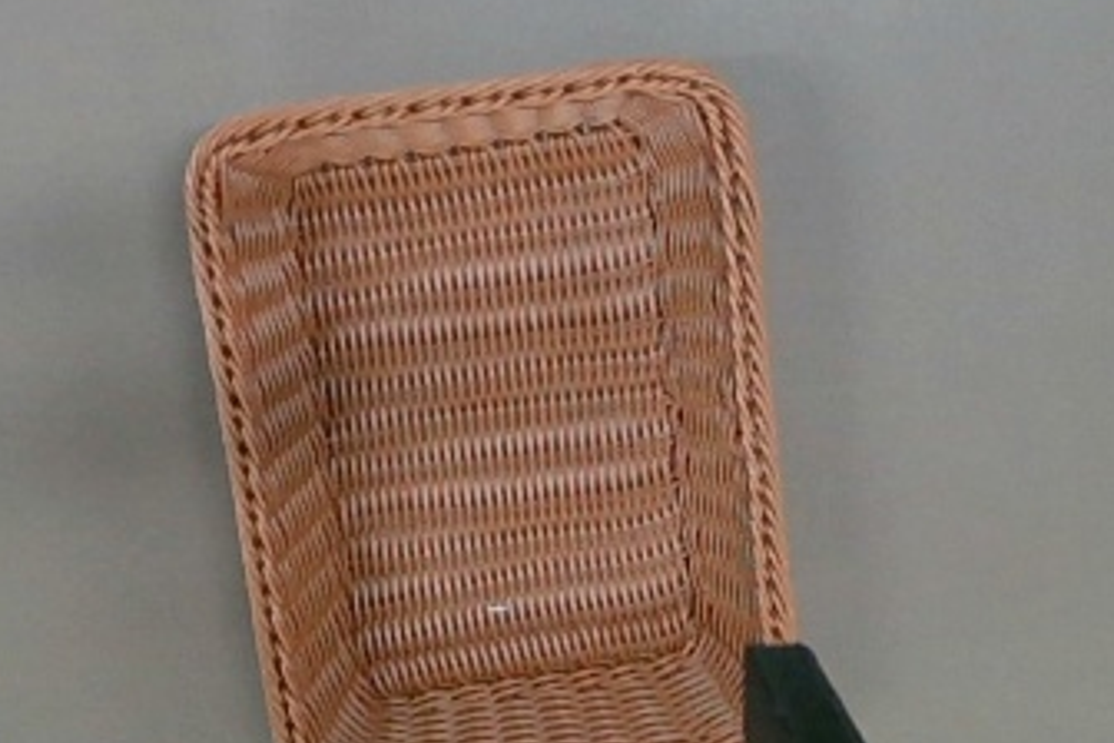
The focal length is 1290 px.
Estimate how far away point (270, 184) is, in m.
0.601
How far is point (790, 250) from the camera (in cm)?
61.3
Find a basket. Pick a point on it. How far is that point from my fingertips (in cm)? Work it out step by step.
Where the fingertips would meet: at (368, 671), depth ≈ 16.4 cm
Basket: at (485, 290), depth ≈ 62.1 cm
Ahead = object depth - fingertip depth = 62.1 - 16.4 = 45.7 cm
Right of the fingertips ≈ 2.7 cm
Down from the fingertips ≈ -1.8 cm
Total distance = √(ahead² + right² + down²) = √(45.7² + 2.7² + (-1.8)²) = 45.8 cm
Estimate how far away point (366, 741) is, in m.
0.641
